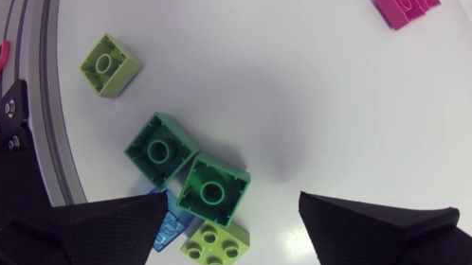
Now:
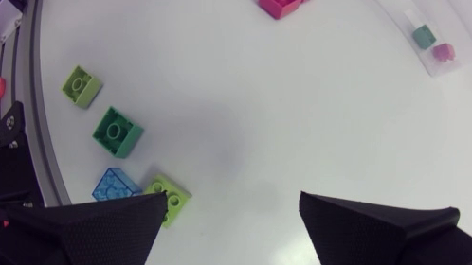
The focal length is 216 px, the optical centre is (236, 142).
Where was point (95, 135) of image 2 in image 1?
[129, 152]
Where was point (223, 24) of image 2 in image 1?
[329, 14]
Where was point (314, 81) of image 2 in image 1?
[417, 125]
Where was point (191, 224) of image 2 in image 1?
out of view
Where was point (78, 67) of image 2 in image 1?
[105, 37]
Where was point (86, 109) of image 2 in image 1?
[116, 98]
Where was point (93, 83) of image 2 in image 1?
[129, 65]
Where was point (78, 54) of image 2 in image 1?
[109, 14]
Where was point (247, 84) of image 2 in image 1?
[351, 113]
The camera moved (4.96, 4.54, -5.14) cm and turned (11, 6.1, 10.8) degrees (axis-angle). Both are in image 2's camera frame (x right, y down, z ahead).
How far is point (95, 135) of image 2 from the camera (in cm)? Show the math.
Same point in image 1: (129, 152)
Lens distortion: too large to triangulate
Estimated depth ≈ 15.6 cm
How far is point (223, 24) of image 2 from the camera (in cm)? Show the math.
Same point in image 1: (329, 14)
Lens distortion: too large to triangulate
Estimated depth ≈ 19.7 cm
